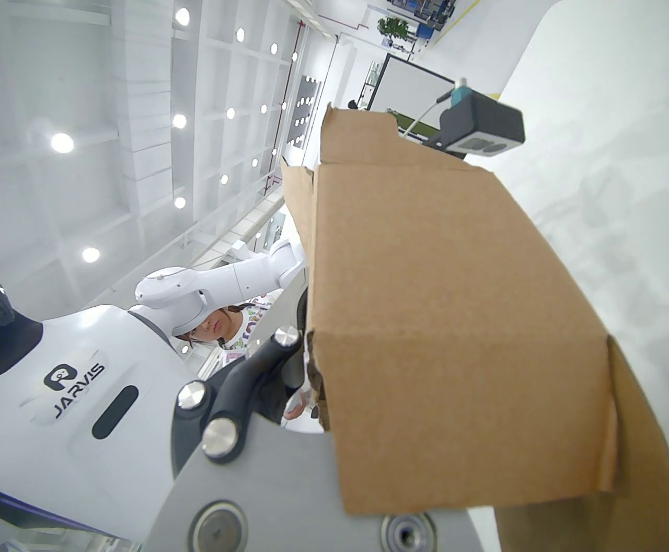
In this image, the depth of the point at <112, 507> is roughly 0.262 meters.
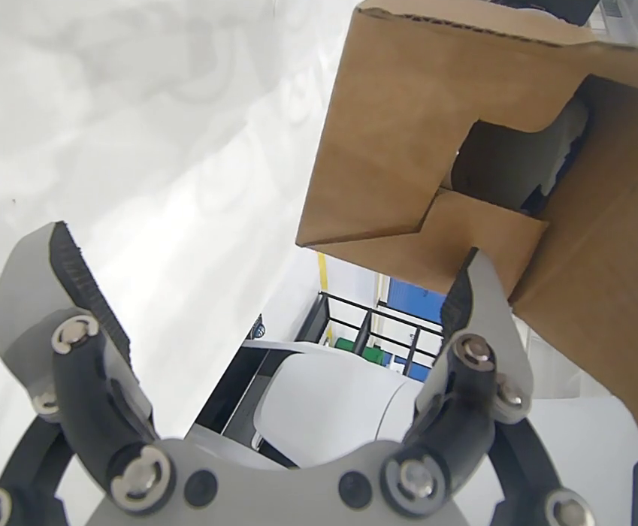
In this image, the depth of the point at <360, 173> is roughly 0.115 meters.
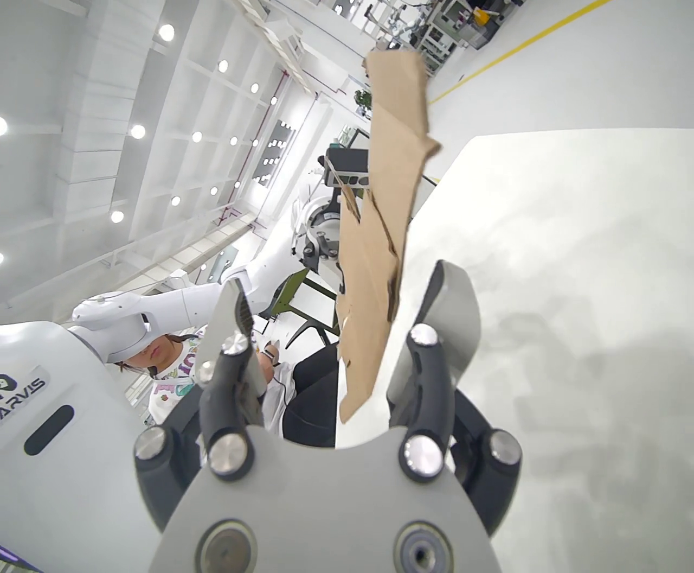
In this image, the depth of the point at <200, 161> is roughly 5.578 meters.
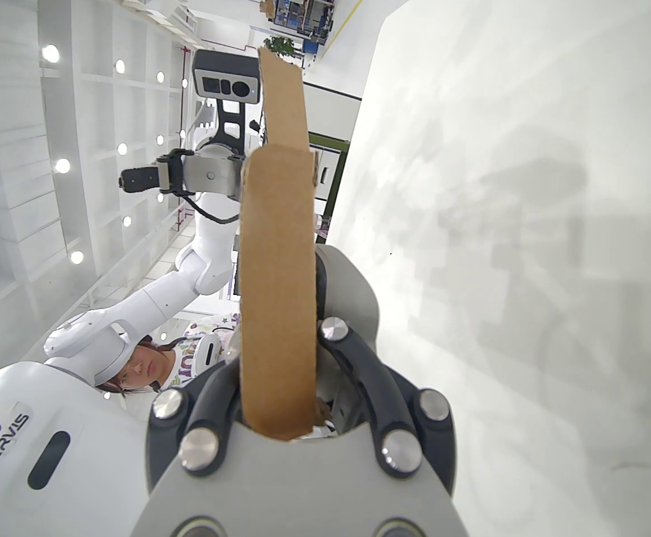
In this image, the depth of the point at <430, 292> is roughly 0.275 meters.
